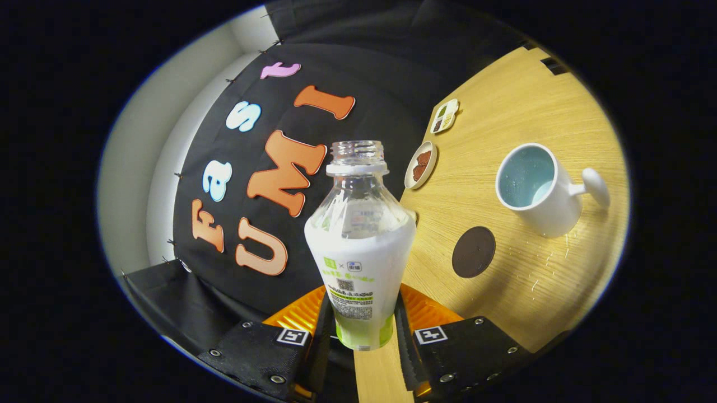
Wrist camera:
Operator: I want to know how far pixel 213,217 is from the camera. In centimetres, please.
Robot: That's 72.1 cm.
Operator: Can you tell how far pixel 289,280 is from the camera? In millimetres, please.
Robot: The camera is 771 mm from pixel 289,280.
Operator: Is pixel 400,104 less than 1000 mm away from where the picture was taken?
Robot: yes
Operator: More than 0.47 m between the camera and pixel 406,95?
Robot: yes
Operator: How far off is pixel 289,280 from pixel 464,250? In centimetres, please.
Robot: Around 78.8 cm, point to point.
